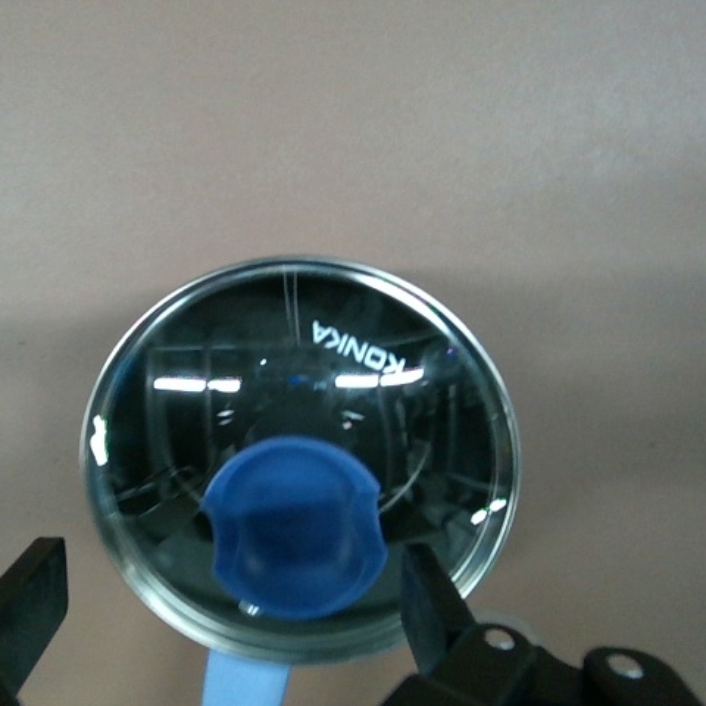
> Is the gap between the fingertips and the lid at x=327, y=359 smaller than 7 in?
yes
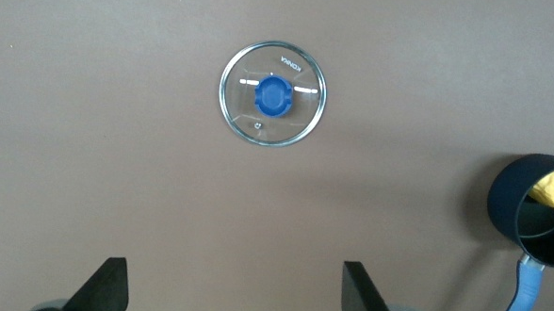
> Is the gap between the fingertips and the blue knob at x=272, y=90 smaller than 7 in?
no
